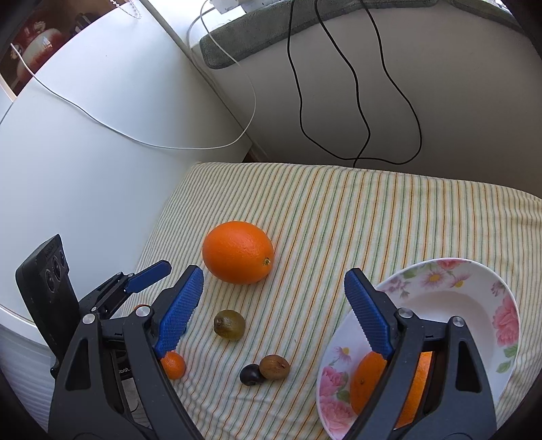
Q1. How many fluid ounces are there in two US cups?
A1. There are 16 US fluid ounces in two US cups.

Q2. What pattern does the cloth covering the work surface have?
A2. Thin stripes

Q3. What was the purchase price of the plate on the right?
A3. Cannot be determined from the photo

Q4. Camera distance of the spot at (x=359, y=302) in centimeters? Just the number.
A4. 8.9

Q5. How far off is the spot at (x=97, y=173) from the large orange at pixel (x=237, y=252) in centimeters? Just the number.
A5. 29.0

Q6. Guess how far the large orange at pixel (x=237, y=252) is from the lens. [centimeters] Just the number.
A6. 18.3

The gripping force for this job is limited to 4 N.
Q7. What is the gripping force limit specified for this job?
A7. 4 N

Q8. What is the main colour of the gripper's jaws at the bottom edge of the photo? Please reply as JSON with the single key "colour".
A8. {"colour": "black"}

